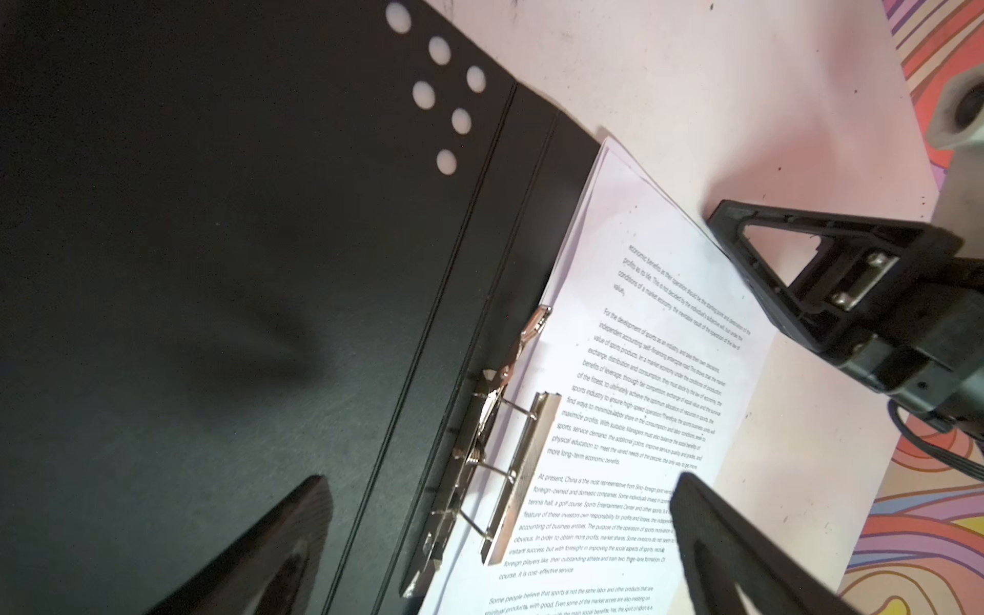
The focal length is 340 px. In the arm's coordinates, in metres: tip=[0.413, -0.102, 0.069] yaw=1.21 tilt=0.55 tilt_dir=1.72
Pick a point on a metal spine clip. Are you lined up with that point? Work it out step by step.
Metal spine clip: pixel (487, 398)
Where the gripper would land: (428, 411)
Error right in the picture ~ 0.022 m
Error up in the picture ~ 0.003 m
Picture right, in the arm's axes = (cos(yaw), sin(yaw)) = (cos(1.21), sin(1.21)) = (0.353, 0.936)
Picture up, in the arm's axes = (-sin(yaw), cos(yaw)) = (-0.936, 0.353)
Move = error right * picture right + error up * picture up = 0.022 * (0.353, 0.936) + 0.003 * (-0.936, 0.353) = (0.005, 0.022) m
Target = tip + move = (0.413, -0.102) + (0.005, 0.022) = (0.418, -0.080) m
Length of the move = sqrt(0.005**2 + 0.022**2) = 0.023 m
Lined up (within 0.02 m)? 0.023 >= 0.02, so no
